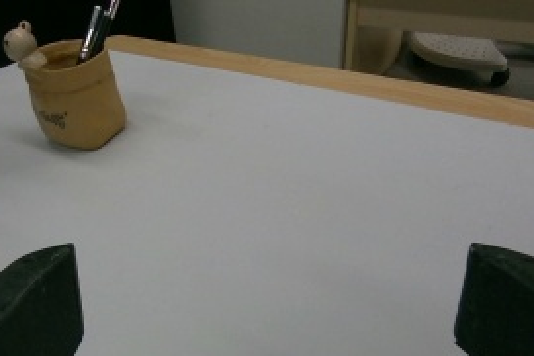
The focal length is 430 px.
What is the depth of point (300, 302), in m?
0.243
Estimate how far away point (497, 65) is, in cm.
157.0
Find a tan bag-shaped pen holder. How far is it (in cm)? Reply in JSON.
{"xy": [73, 90], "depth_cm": 35.6}
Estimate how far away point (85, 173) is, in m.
0.367
